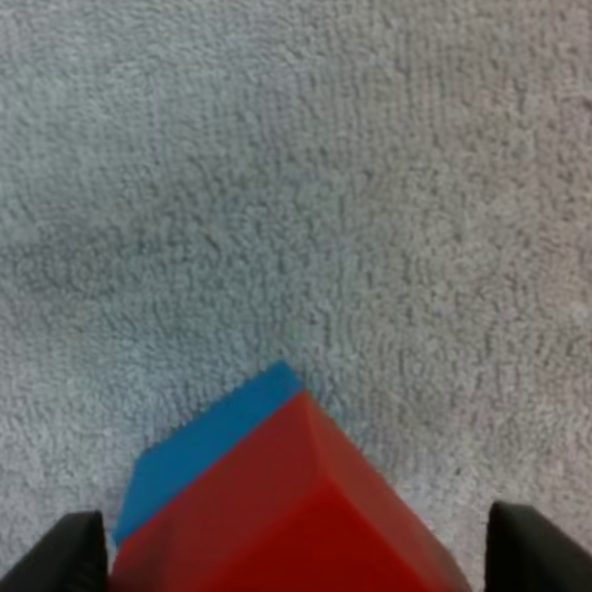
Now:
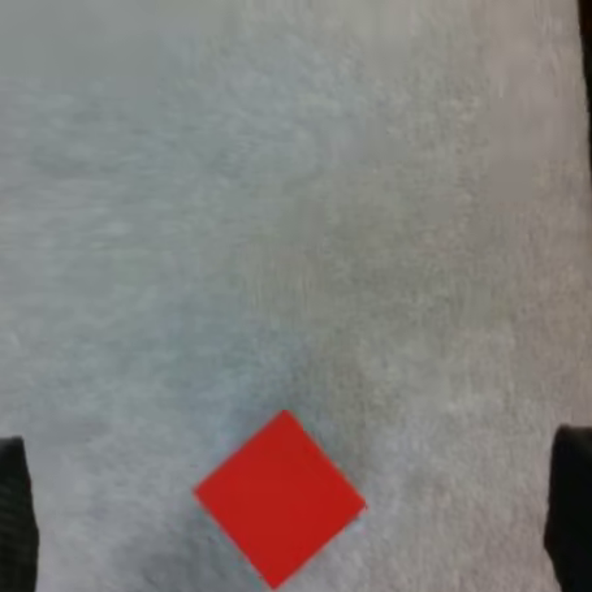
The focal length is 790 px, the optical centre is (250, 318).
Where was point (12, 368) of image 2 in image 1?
out of view
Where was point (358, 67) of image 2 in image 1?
out of view
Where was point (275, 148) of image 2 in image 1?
out of view
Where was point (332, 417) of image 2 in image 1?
[358, 280]
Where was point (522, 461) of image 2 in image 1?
out of view
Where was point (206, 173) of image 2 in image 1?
out of view
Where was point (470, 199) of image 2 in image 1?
out of view
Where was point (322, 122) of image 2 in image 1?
out of view
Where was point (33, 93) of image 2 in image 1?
out of view
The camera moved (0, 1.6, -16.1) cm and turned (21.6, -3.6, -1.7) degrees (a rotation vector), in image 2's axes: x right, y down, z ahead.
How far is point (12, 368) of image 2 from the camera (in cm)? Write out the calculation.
Same point in image 1: out of view, so can't triangulate
Depth ≈ 32.0 cm
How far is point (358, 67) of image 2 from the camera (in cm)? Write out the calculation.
Same point in image 1: out of view, so can't triangulate
Depth ≈ 33.5 cm
